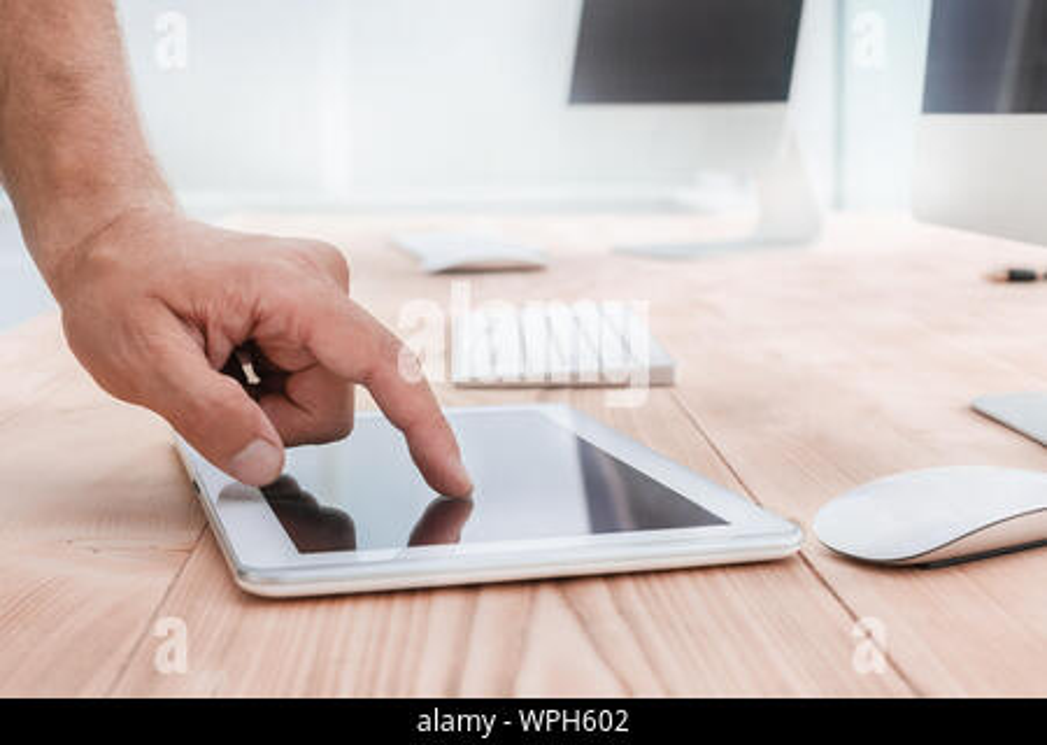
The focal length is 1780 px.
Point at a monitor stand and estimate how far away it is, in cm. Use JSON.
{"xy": [773, 213], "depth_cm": 175.1}
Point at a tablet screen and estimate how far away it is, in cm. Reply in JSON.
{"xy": [496, 508], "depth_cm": 69.0}
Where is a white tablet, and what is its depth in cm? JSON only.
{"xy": [487, 531], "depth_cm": 66.4}
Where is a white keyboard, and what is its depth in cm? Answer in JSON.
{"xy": [557, 345], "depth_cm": 102.8}
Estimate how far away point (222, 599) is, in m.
0.627
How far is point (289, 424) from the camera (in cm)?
76.0
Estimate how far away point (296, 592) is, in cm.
62.1
